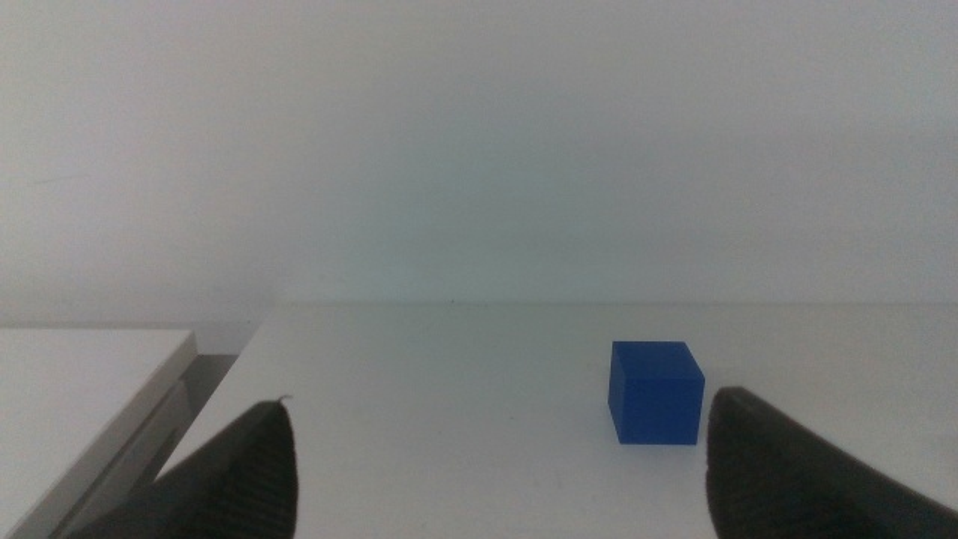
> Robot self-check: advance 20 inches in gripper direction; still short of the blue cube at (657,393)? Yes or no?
no
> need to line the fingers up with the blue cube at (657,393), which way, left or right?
right
